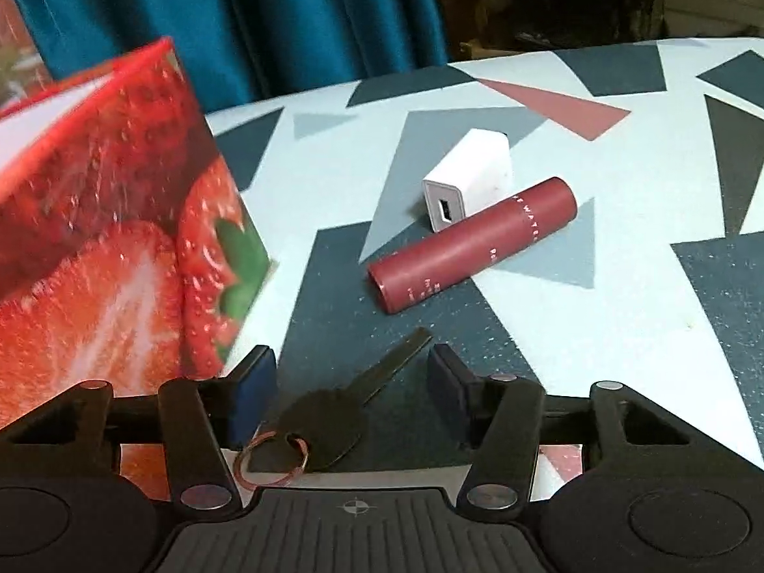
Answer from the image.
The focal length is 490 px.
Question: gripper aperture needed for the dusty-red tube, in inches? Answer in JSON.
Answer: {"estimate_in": 0.9}

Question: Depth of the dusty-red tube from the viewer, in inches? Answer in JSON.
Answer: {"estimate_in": 8.1}

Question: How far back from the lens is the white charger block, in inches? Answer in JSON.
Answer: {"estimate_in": 8.6}

